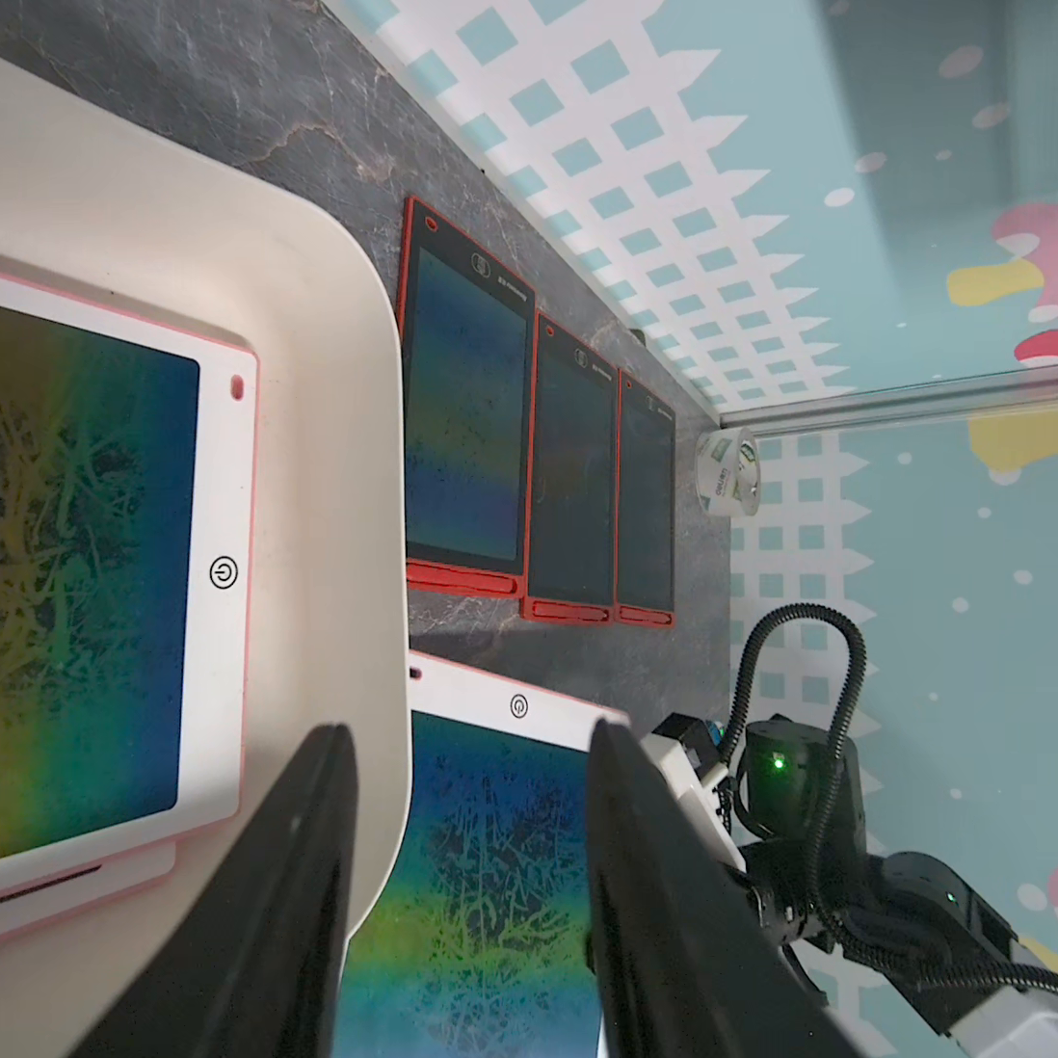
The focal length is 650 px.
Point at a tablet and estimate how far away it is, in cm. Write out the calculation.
Position in the image: (465, 300)
Edge pixels: (453, 592), (468, 237)
Apparent size = √((468 − 453)² + (592 − 237)²) = 355 px
Real size ≈ 24.0 cm
Depth = focal length × real size / apparent size = 650 × 24.0 / 355 = 43.9 cm
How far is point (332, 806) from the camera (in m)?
0.082
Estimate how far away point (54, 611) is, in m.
0.224
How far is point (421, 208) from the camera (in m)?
0.430
